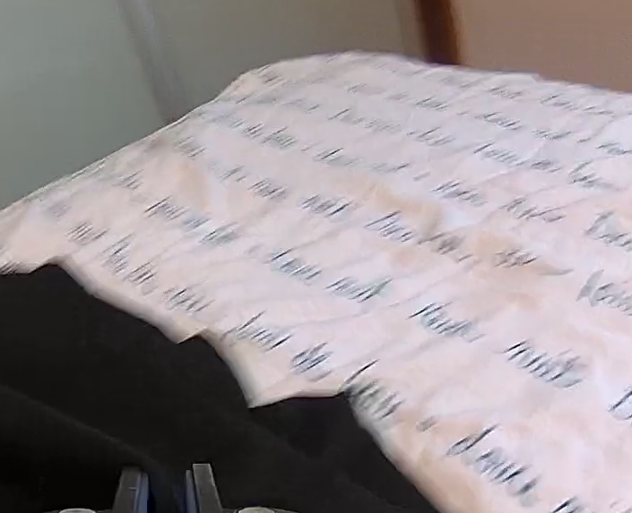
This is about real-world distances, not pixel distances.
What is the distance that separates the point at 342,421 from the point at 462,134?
1.116ft

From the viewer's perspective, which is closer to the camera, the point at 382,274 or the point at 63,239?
the point at 382,274

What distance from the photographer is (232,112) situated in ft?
2.281

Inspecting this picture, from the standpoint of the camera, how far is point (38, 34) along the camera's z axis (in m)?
0.908

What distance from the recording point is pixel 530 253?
1.333 feet

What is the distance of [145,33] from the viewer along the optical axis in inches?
41.11

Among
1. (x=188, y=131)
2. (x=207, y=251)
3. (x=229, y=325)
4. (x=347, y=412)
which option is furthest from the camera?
(x=188, y=131)

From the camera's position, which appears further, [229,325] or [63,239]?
[63,239]

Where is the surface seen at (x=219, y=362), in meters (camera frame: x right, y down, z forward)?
(-0.052, 0.057, 0.356)

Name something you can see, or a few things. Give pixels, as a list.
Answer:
- pants [83, 389]

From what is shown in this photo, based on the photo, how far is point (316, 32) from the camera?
53.41 inches

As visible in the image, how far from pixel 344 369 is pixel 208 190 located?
264mm

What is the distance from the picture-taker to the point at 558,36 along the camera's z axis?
55.76 inches

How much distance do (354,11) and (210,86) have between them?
0.448 metres

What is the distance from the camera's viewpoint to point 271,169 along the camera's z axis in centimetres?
57.6

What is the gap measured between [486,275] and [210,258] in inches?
7.58

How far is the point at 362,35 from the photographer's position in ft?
4.814

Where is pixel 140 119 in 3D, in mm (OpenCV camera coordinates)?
(-284, -232, 1077)
